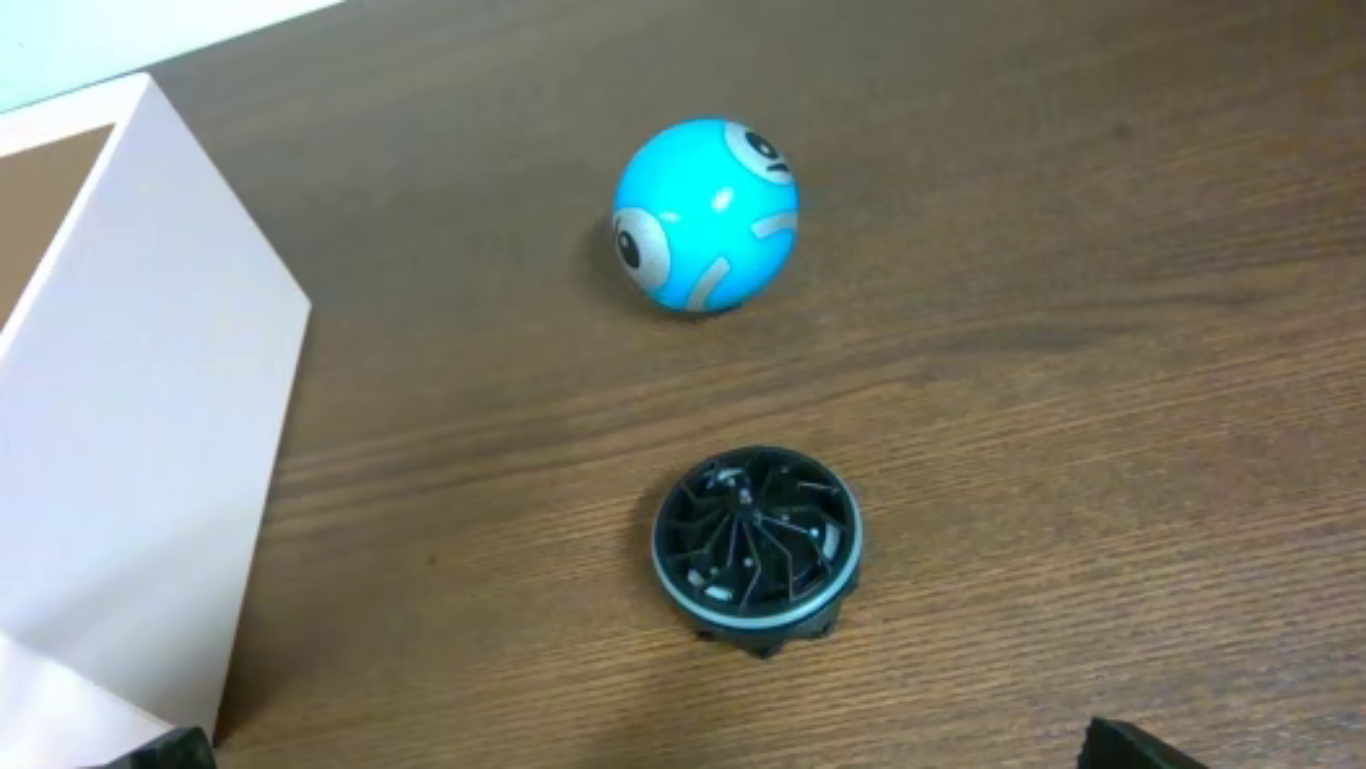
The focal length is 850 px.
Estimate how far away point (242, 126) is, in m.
0.473
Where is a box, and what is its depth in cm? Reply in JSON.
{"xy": [53, 300], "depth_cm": 21.9}
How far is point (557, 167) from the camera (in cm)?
37.1
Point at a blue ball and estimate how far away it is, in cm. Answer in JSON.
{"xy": [705, 209], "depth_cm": 25.0}
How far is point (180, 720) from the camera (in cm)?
23.1
